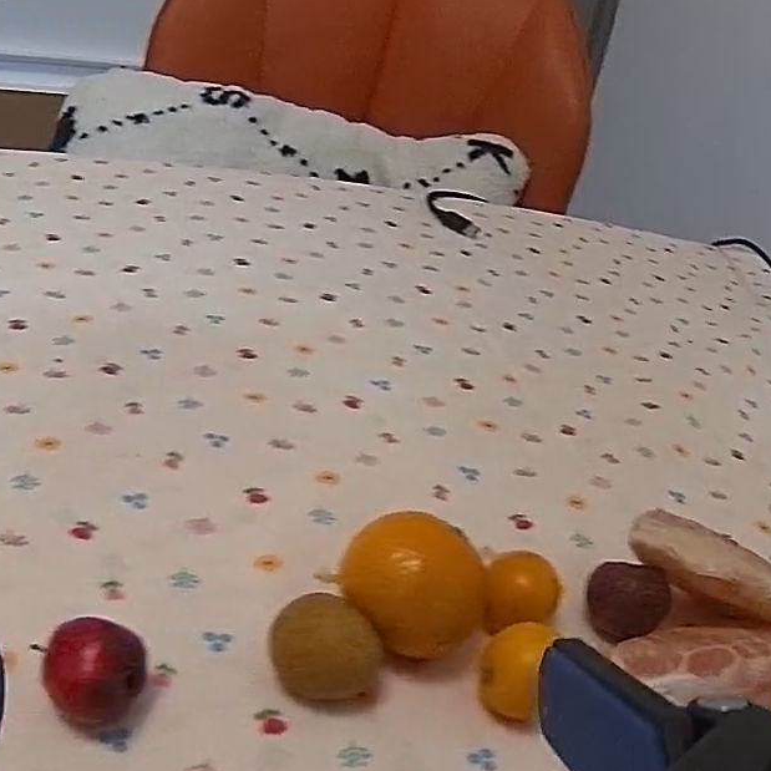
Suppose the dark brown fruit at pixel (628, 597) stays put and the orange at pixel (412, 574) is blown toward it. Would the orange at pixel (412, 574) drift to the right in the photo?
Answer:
yes
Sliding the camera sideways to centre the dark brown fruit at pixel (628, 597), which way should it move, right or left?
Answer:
right
